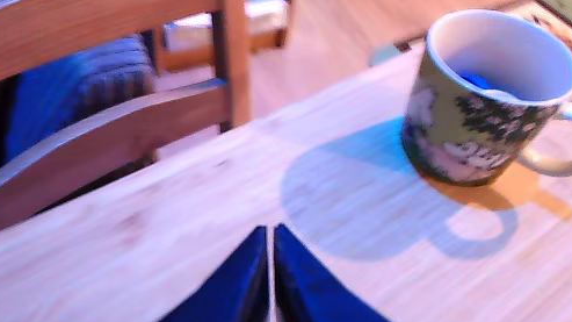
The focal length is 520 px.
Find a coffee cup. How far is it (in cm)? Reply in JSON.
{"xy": [489, 104], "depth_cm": 27.4}
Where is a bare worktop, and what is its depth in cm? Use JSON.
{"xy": [165, 238], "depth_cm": 29.1}
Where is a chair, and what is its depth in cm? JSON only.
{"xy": [72, 51], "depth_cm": 43.5}
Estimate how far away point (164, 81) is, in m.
1.413
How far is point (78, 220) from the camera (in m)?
0.295
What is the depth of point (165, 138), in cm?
54.1
